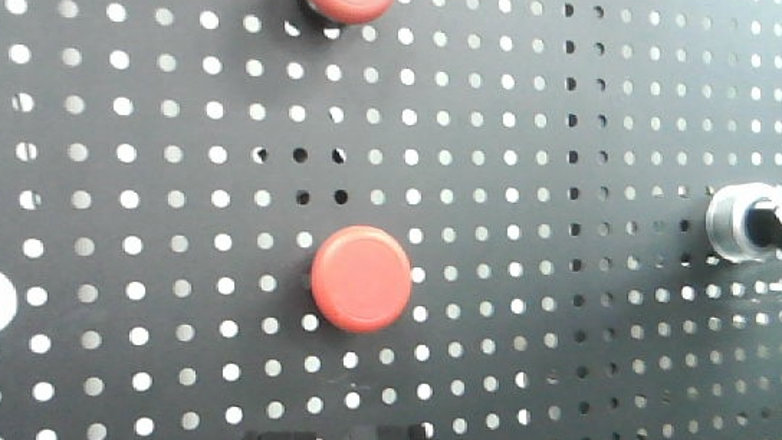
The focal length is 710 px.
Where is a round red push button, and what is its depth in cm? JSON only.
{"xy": [362, 278], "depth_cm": 25.1}
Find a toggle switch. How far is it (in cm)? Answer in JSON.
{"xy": [748, 225], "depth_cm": 32.6}
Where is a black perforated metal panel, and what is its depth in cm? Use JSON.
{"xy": [147, 416], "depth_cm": 24.8}
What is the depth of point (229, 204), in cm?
25.6
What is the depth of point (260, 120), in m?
0.26
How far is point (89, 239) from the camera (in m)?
0.24
